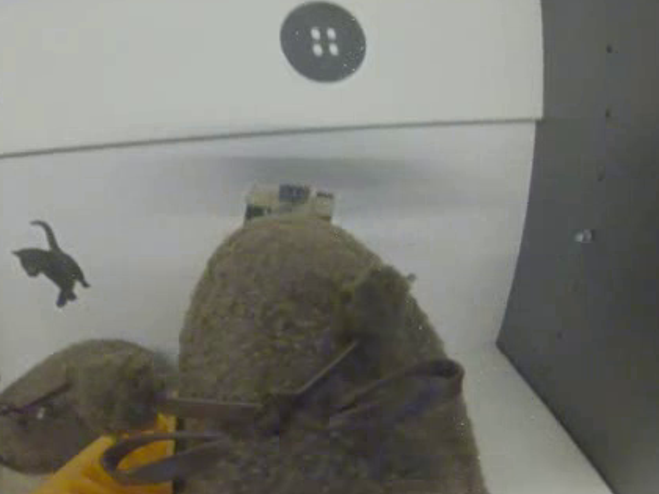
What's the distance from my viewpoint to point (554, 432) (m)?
0.220 m

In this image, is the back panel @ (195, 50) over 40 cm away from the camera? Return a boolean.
false

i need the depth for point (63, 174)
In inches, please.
7.2 in

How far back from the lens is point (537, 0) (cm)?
20.1 cm

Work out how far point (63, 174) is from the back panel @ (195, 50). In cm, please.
8.0 cm

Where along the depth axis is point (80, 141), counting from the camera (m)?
0.178 m

